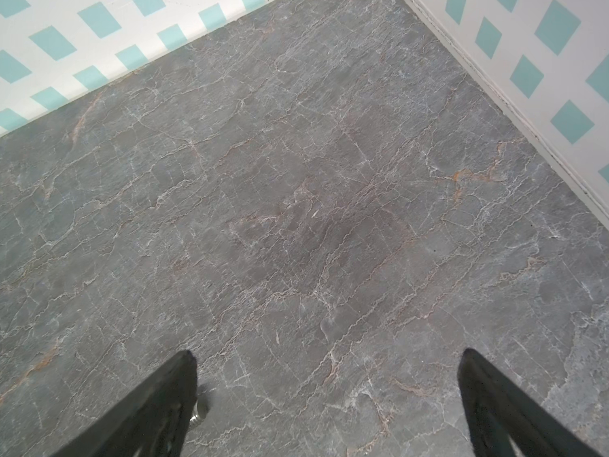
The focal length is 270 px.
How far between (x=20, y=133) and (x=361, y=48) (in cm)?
42.5

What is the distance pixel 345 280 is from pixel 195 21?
1.250 feet

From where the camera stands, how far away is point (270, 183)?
0.26m

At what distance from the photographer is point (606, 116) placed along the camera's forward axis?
0.643 feet

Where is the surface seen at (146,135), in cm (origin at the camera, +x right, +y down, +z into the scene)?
(-17.4, -9.8, 31.4)

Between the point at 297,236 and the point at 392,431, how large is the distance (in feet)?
0.49

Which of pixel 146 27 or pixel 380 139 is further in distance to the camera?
pixel 146 27

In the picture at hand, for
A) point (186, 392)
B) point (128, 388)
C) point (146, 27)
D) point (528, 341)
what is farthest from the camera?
point (146, 27)

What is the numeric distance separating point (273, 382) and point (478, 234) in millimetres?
192

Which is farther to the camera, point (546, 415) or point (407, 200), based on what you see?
point (407, 200)

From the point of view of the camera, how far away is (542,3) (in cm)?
20.3

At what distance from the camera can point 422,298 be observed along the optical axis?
0.671 ft

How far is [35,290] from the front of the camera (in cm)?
28.5

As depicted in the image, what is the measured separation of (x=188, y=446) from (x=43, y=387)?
14.1 centimetres

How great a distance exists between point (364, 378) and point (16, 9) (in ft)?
1.59

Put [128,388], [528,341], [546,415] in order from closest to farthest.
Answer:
[546,415], [528,341], [128,388]

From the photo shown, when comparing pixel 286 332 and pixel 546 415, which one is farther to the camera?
pixel 286 332

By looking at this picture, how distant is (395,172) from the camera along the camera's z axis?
0.24 metres

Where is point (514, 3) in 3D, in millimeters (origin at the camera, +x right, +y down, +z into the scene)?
(194, -194, 225)

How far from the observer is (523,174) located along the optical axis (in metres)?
0.21

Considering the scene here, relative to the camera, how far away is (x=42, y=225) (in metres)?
0.31

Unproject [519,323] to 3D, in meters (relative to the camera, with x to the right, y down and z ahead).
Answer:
(0.154, 0.063, 0.185)

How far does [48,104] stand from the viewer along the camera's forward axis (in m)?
0.39
